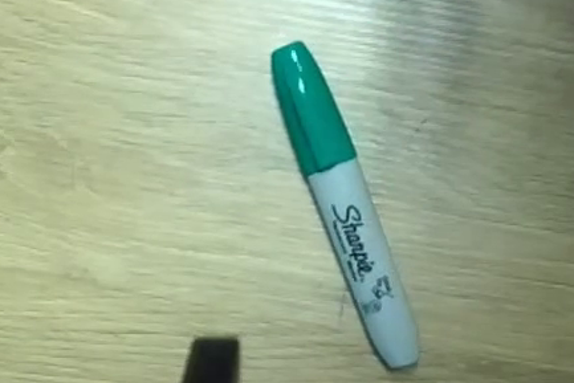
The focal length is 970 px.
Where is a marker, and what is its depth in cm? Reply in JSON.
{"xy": [317, 127], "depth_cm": 38.7}
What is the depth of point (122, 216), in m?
0.413
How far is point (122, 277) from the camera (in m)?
0.418
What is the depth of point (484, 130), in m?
0.398
